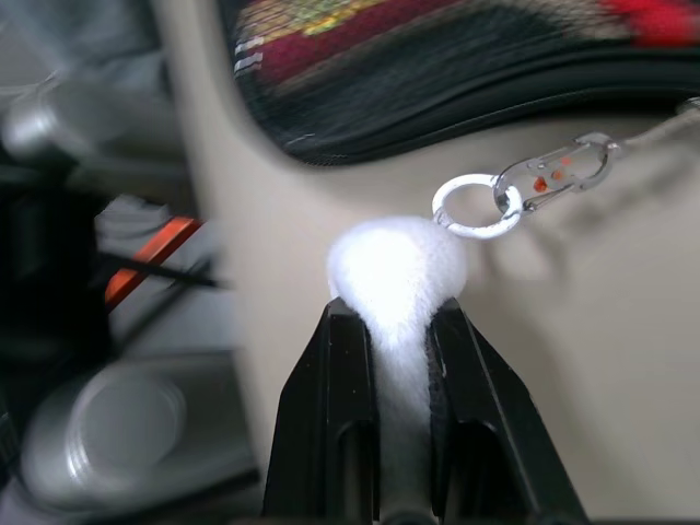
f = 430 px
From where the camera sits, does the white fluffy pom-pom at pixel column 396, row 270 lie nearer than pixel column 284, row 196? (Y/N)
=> Y
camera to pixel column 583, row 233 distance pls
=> ~4.7 inches
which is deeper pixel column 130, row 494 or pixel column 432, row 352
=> Pixel column 130, row 494
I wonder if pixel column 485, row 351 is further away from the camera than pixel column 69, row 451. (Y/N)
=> N
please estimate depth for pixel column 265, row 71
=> ~5.6 inches
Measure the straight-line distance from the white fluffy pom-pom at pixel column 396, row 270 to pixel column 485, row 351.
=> ~0.8 inches
